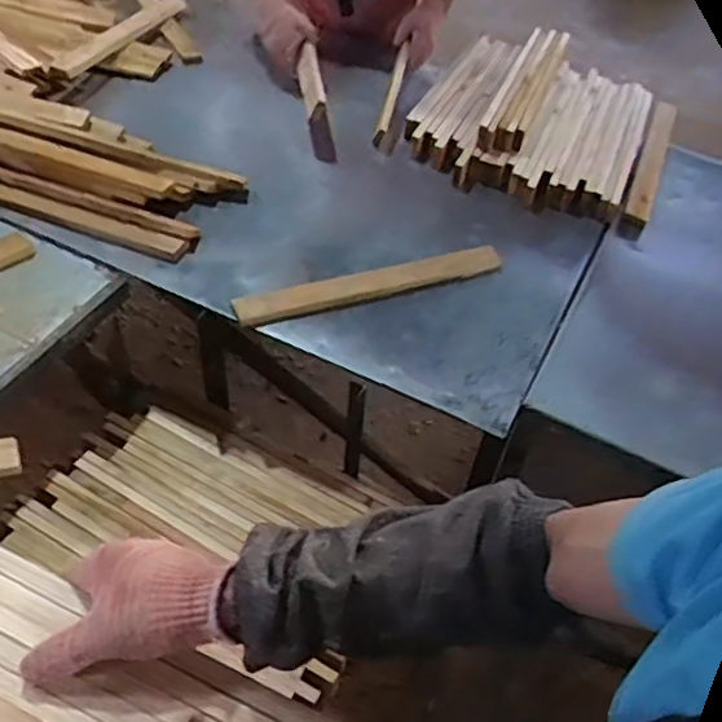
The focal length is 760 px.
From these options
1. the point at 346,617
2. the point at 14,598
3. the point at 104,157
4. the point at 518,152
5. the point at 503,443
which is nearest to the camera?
the point at 346,617

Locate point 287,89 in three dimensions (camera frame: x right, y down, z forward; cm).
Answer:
(-15.9, -58.9, 165.5)

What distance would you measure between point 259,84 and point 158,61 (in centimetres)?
23.5

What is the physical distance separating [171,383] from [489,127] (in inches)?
40.89

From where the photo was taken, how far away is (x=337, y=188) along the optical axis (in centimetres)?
138.5

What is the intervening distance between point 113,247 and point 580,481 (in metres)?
0.825

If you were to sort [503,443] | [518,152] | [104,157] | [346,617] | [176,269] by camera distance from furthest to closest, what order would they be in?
[518,152] > [104,157] > [176,269] > [503,443] > [346,617]

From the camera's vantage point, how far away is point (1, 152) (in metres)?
1.350

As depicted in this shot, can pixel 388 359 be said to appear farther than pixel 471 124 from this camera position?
No

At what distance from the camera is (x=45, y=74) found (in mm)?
1527

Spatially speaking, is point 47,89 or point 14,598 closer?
point 14,598

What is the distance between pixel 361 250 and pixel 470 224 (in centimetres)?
22.5

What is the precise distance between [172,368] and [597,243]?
45.23 inches

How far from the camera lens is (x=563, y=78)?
177.4cm

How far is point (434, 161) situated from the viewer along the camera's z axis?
59.74 inches

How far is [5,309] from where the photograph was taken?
1162 mm

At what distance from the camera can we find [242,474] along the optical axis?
124.1cm

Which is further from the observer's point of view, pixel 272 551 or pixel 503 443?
pixel 503 443

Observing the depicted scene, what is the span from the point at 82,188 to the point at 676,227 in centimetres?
112.0

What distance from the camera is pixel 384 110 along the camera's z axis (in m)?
1.453

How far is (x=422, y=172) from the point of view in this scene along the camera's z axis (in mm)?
1504

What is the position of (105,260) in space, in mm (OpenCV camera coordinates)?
(-415, -163, 1237)

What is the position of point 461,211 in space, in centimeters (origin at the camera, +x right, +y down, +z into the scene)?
(19.2, -28.6, 145.5)
